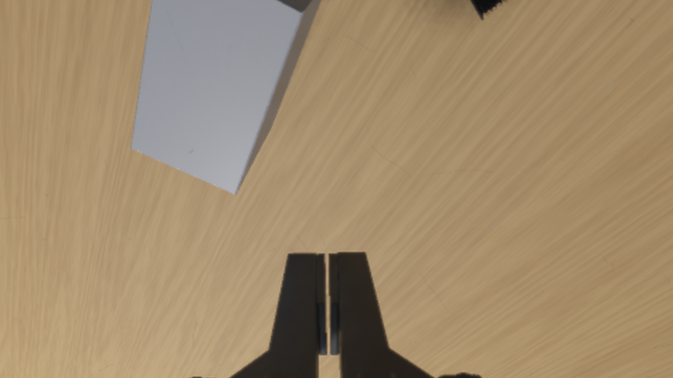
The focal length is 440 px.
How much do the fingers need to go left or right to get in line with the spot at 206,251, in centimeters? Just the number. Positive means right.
-5.5
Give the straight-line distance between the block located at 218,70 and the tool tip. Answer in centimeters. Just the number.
5.7
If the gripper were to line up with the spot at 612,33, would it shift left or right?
right
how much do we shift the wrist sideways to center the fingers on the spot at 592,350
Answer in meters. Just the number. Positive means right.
+0.128
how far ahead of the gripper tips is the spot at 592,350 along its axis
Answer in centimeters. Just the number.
5.4
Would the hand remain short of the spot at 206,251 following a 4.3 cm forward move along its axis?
Yes.
